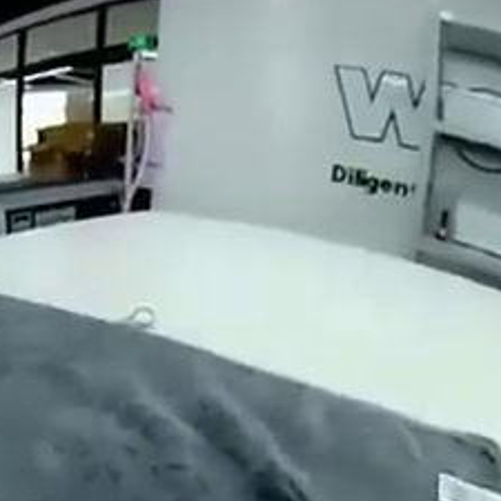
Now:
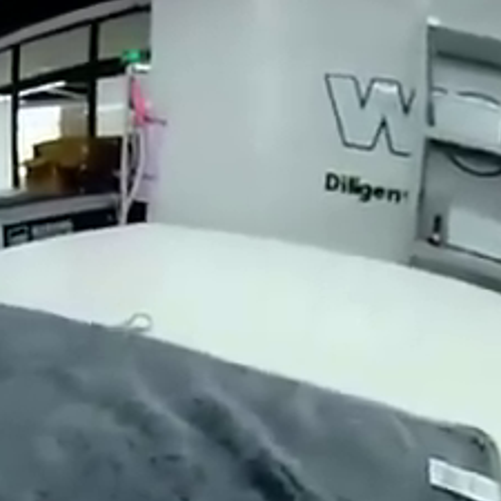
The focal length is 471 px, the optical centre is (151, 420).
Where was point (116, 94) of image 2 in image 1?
[123, 80]
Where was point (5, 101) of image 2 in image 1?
[10, 86]
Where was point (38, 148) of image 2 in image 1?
[43, 133]
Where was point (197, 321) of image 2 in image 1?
[201, 317]
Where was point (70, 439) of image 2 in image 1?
[68, 445]
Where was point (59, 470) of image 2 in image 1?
[56, 479]
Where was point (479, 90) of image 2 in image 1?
[490, 86]
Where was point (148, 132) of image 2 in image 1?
[153, 119]
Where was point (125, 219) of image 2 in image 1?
[129, 206]
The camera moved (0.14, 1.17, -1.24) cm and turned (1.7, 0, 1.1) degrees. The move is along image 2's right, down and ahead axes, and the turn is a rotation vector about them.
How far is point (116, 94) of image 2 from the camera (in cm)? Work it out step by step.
In image 1: (123, 80)
Lens distortion: too large to triangulate
Depth ~ 333.8 cm
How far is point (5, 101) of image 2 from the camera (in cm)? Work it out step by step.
In image 1: (10, 86)
Lens distortion: too large to triangulate
Depth ~ 391.7 cm
